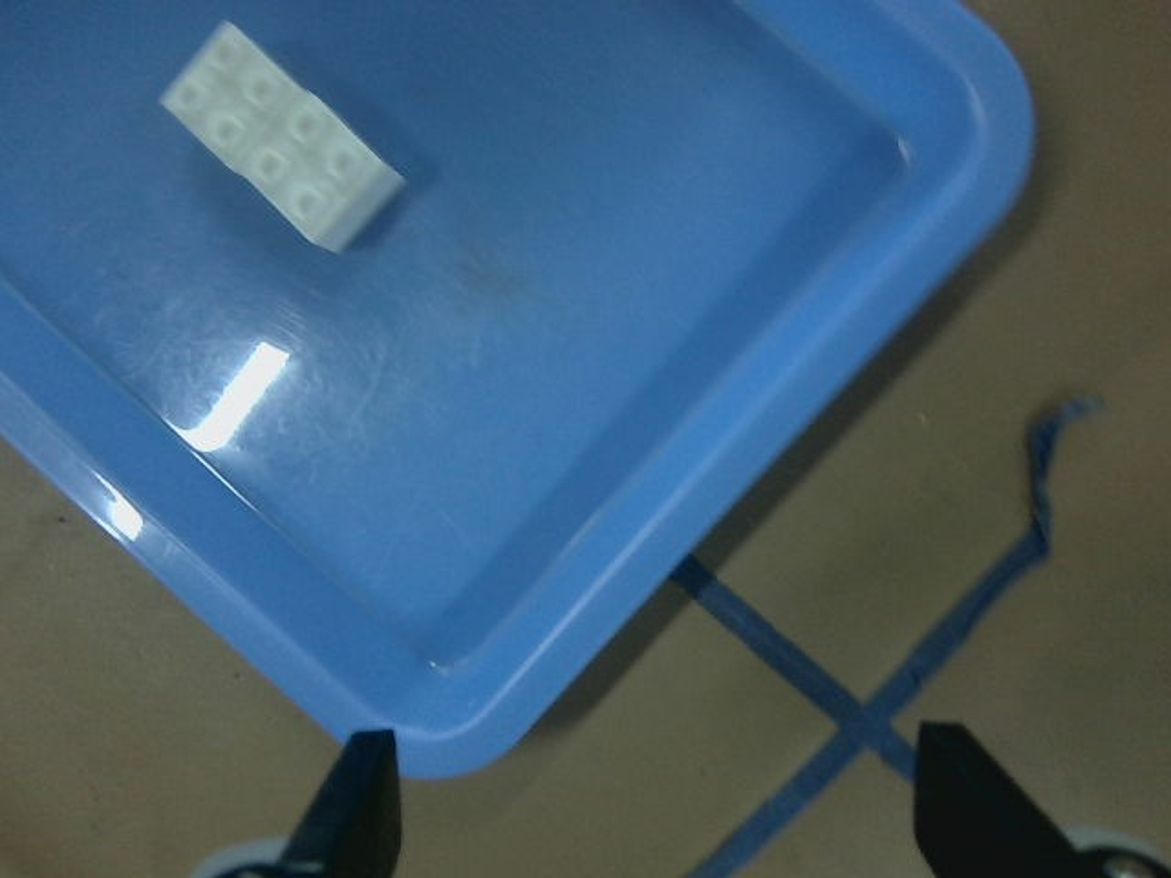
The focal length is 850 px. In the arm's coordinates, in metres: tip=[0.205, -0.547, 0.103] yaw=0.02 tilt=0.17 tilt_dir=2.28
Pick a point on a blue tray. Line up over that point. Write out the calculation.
Blue tray: at (421, 456)
Going straight down, the gripper lands at: (666, 629)
Gap right in the image ≈ -0.077 m
Gap up in the image ≈ 0.056 m
Image right, in the arm's axes = (cos(yaw), sin(yaw)) = (cos(0.02), sin(0.02)) = (1.000, 0.020)
Image up, in the arm's axes = (-sin(yaw), cos(yaw)) = (-0.020, 1.000)
Move = gap right · image right + gap up · image up = -0.077 · (1.000, 0.020) + 0.056 · (-0.020, 1.000) = (-0.078, 0.054) m
New position = tip + move = (0.205, -0.547) + (-0.078, 0.054) = (0.127, -0.493) m
Length of the move = √((-0.078)² + 0.054²) = 0.095 m
Already lined up (within 0.02 m)? 0.095 ≥ 0.02, so no
